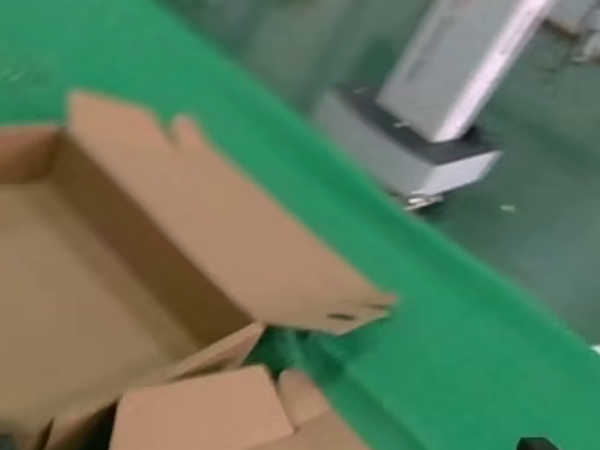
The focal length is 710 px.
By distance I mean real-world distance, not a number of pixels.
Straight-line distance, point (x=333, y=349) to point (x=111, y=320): 7.3 inches.
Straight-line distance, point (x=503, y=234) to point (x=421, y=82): 29.3 inches.
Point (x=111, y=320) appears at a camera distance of 19.7 inches.
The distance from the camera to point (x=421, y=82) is 99.5 inches.
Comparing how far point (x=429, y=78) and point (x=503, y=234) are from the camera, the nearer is point (x=429, y=78).
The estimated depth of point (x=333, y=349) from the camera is 23.2 inches.
